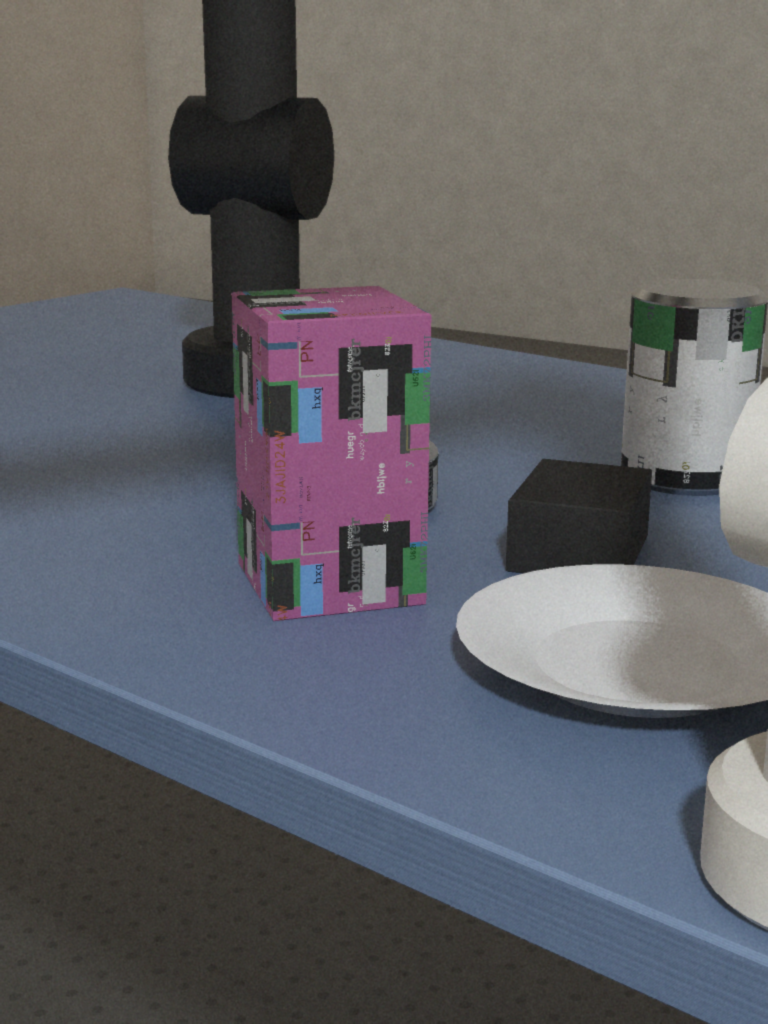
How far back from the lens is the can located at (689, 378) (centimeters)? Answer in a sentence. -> It's about 76.8 centimetres away.
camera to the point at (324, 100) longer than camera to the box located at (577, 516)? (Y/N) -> Y
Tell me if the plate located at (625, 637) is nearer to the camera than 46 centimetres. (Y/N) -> N
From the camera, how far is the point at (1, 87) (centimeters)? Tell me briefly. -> Approximately 443.6 centimetres.
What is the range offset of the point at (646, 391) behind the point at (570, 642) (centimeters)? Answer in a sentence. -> That's about 19.7 centimetres.
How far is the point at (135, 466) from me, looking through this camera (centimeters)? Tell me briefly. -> 83.8 centimetres or so.
